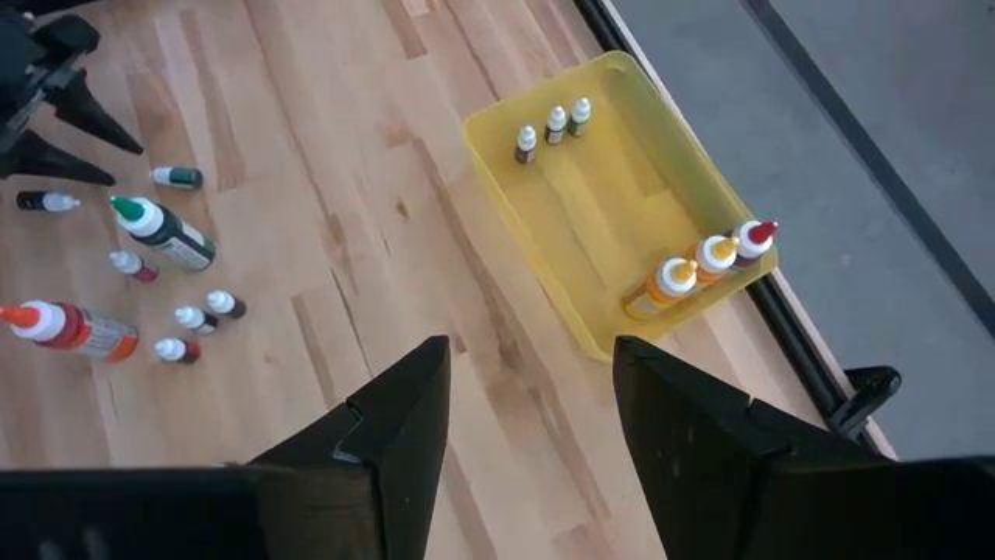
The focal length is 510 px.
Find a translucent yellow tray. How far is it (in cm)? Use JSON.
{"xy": [619, 195], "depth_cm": 51.6}
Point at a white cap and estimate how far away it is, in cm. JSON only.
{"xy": [171, 347], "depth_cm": 41.4}
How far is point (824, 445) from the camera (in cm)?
6.4
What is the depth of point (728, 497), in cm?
7.0
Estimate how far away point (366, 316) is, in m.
0.467
